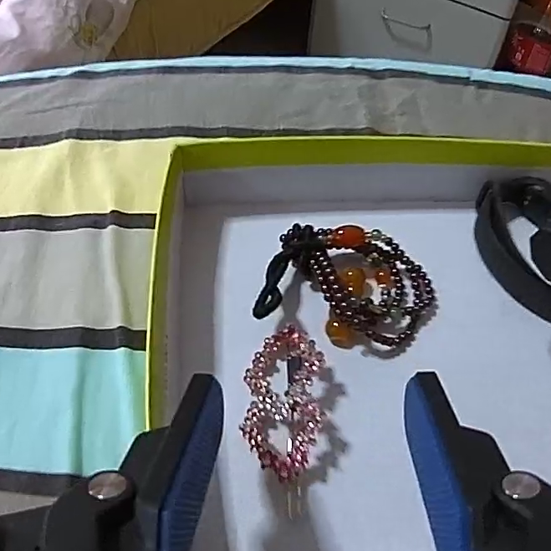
> To get the cloth located at (37, 175) over to the pink rhinestone hair clip, would it have to go right or left in the image?
[A] right
[B] left
A
> Is the pink rhinestone hair clip wider than 5 centimeters in width?
[A] Yes
[B] No
B
> Which way does the cloth located at (37, 175) have to go in the picture to reach the pink rhinestone hair clip? Up or down?
[A] down
[B] up
A
